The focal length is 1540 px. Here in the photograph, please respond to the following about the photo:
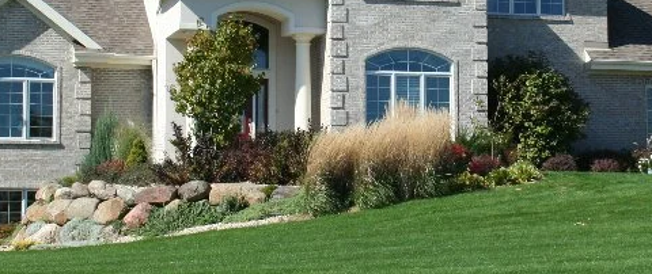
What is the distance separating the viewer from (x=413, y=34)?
2943 cm

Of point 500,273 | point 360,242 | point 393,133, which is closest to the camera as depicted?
point 500,273

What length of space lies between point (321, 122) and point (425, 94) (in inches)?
82.9

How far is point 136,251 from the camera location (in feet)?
71.0

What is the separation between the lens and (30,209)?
28636 millimetres

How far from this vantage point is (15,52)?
3105cm

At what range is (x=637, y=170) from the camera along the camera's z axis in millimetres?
31270

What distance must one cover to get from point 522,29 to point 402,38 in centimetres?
372

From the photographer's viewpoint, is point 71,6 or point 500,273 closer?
point 500,273

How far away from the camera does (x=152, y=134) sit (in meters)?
31.4

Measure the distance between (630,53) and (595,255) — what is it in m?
15.5

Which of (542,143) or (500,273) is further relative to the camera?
(542,143)

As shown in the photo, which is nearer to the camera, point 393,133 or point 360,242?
point 360,242

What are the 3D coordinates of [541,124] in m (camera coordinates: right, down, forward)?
(4.22, -0.25, 30.15)

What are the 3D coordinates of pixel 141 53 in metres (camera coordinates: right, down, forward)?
(-3.78, -1.72, 31.90)

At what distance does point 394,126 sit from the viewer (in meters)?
24.8

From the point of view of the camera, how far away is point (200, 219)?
83.5 feet

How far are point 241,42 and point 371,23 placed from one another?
2.95 m

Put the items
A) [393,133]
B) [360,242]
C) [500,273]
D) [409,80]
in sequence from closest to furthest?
[500,273] → [360,242] → [393,133] → [409,80]

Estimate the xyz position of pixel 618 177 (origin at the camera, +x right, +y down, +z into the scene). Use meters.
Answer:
(5.05, 0.69, 26.48)

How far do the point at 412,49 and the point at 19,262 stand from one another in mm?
11202

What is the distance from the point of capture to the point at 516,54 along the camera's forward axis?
1254 inches

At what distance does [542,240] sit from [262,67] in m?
12.9
